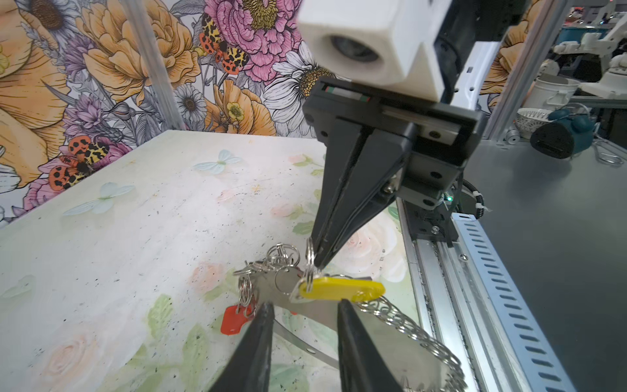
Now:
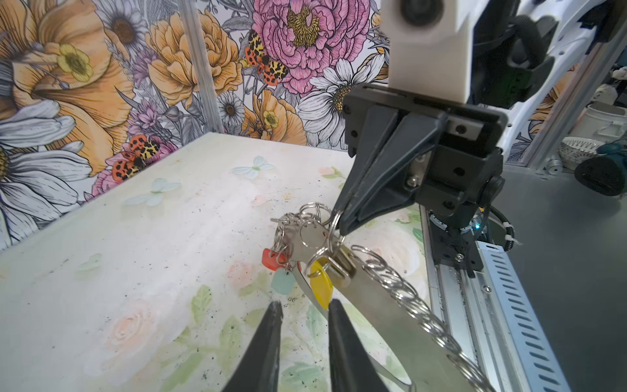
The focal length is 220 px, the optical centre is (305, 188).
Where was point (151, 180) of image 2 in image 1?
[98, 185]
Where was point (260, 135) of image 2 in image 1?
[225, 130]
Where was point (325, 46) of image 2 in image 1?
[286, 28]
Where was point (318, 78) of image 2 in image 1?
[282, 64]
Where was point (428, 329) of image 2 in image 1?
moved
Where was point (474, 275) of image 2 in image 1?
[451, 245]
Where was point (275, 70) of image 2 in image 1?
[235, 57]
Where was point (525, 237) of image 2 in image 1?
[494, 206]
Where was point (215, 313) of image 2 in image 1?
[177, 324]
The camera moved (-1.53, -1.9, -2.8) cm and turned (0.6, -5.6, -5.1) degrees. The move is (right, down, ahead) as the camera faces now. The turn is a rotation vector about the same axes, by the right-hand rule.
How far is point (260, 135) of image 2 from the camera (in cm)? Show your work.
Same point in image 1: (225, 130)
Lens distortion: small
With the camera's turn undone = (225, 130) rotated by (-0.6, 5.6, 5.1) degrees = (254, 128)
Disparity in y = 128 − 135 = -7 px, too small to triangulate
Depth ≈ 85.3 cm
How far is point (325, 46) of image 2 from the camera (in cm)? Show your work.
Same point in image 1: (286, 28)
Lens distortion: small, but non-square pixels can throw off triangulation
Depth ≈ 62.2 cm
